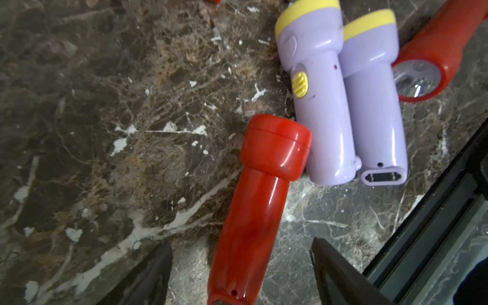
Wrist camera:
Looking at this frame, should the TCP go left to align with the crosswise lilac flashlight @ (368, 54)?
no

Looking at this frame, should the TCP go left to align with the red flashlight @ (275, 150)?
no

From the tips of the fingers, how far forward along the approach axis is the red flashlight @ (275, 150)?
2.9 cm

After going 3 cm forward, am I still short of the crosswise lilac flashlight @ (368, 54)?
yes

